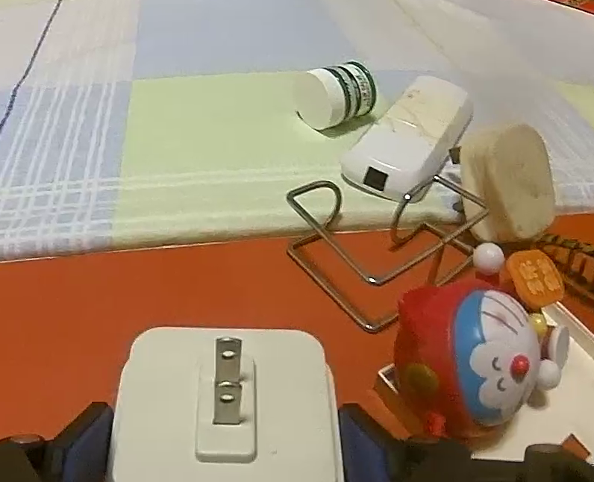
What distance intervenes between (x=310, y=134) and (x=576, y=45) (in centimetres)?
32.0

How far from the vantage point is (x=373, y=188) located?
0.252m

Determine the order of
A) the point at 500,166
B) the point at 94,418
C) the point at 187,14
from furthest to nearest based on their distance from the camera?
the point at 187,14 → the point at 500,166 → the point at 94,418

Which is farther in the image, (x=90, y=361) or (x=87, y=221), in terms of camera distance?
(x=87, y=221)

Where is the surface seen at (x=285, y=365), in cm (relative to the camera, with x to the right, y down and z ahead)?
(-0.3, 3.3, 14.5)

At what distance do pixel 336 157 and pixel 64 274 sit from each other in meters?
0.141

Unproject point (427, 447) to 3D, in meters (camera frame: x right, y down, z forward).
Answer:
(0.026, 0.039, 0.102)

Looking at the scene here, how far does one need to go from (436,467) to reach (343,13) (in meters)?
0.396

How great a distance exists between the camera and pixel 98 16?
39.2 cm

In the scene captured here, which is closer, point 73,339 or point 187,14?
point 73,339

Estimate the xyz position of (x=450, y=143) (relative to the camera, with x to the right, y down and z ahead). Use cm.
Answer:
(8.1, -5.1, 28.3)

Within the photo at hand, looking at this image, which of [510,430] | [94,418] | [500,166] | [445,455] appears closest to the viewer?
[445,455]

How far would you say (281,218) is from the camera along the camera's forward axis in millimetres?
238

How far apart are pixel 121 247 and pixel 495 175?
0.156 m

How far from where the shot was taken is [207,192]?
0.246 meters

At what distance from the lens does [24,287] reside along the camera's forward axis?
0.654ft

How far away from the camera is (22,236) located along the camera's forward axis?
8.51 inches

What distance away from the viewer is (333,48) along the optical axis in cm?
36.8

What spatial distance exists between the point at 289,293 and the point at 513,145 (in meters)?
0.115

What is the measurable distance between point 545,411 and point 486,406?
0.052 meters

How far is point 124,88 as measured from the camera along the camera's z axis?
31.0 cm

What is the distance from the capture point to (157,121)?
0.285 metres

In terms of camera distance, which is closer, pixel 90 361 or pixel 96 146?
pixel 90 361
